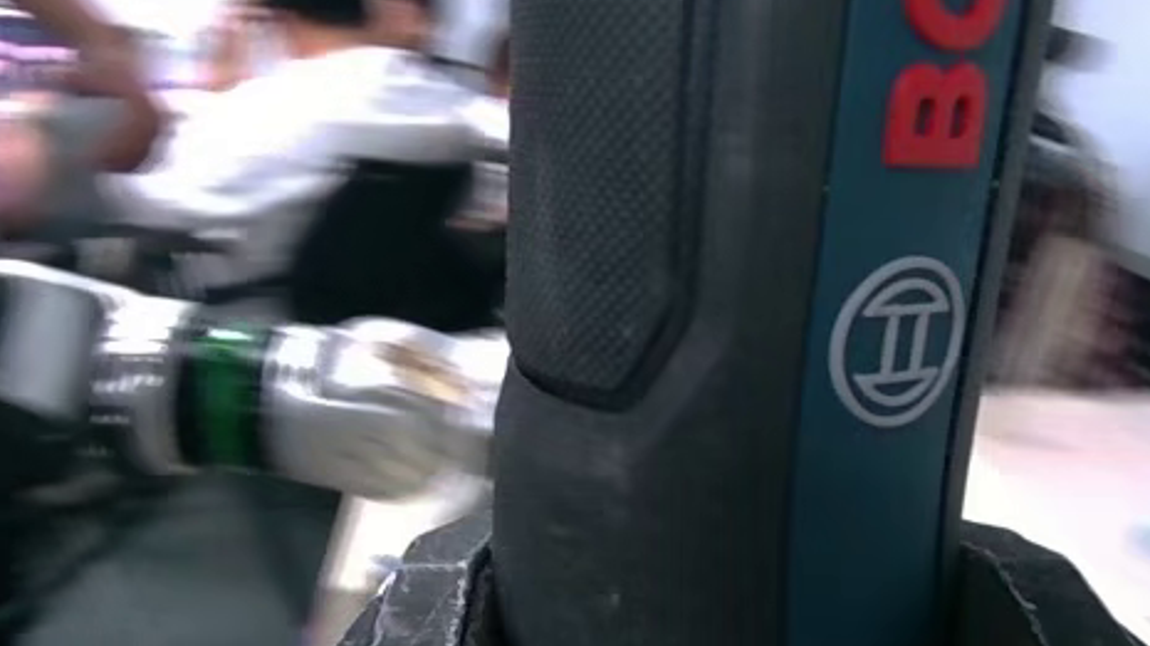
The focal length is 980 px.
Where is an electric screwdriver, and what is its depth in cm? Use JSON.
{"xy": [777, 53], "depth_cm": 5.7}
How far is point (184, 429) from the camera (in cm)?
34.0
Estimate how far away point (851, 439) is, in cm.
6.5
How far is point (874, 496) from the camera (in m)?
0.067
